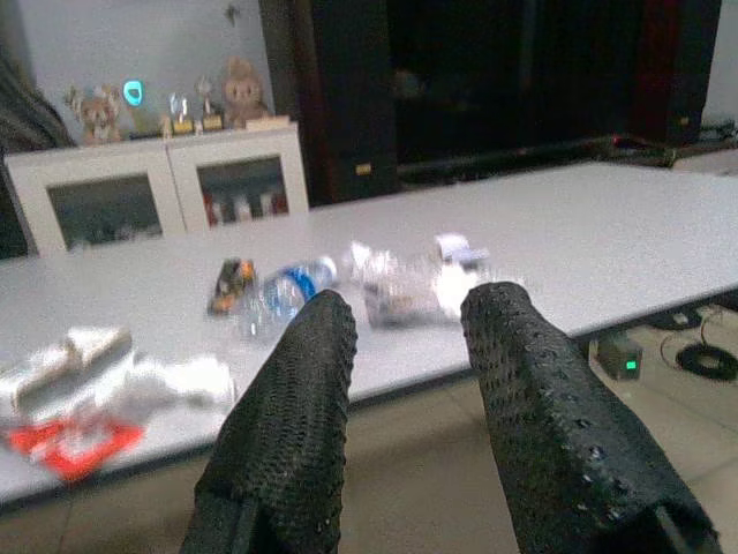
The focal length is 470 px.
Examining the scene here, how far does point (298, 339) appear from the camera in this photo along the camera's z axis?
7.7 cm

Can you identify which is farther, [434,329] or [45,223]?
[45,223]

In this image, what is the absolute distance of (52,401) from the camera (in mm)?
368

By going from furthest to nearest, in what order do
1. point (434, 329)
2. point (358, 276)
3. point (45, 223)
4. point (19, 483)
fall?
1. point (45, 223)
2. point (358, 276)
3. point (434, 329)
4. point (19, 483)

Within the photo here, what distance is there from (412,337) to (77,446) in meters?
0.267

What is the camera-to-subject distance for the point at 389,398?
14.64 inches

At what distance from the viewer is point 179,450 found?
322 millimetres

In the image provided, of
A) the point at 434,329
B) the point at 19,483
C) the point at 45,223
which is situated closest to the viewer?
the point at 19,483

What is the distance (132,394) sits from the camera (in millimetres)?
363

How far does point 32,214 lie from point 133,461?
45.95 inches

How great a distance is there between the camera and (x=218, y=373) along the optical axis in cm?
37.9

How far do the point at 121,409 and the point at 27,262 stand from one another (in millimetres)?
686

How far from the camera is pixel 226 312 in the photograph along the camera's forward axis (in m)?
0.531

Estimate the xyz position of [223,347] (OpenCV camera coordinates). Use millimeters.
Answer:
(-142, 71, 453)

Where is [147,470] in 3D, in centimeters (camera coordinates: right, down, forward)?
(-15.1, 13.3, 31.9)

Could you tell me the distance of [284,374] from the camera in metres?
0.069

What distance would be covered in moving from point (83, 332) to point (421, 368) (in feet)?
1.045

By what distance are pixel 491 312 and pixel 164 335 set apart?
0.476 meters

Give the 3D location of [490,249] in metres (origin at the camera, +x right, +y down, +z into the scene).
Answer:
(0.161, -0.032, 0.641)

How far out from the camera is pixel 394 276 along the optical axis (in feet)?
1.545

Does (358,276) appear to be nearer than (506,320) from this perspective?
No

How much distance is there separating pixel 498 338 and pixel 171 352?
1.428ft

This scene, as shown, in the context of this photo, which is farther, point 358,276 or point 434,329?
point 358,276
